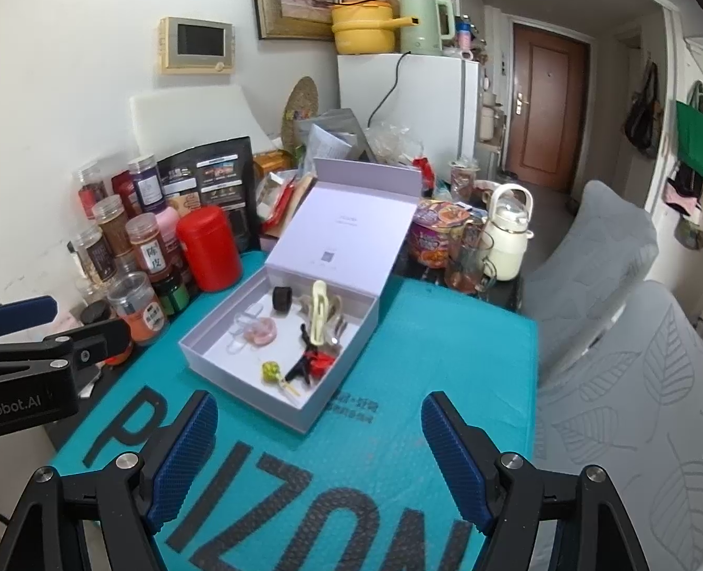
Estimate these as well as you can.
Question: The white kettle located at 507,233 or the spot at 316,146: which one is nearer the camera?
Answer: the white kettle located at 507,233

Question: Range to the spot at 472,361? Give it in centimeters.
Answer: 45.5 cm

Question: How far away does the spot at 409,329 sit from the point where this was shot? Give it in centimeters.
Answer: 51.2 cm

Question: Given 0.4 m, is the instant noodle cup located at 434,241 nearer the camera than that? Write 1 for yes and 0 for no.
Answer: 0

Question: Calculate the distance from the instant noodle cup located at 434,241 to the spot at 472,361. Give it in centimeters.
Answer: 26.0 cm

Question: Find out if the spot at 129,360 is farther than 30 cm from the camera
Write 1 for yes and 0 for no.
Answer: 1

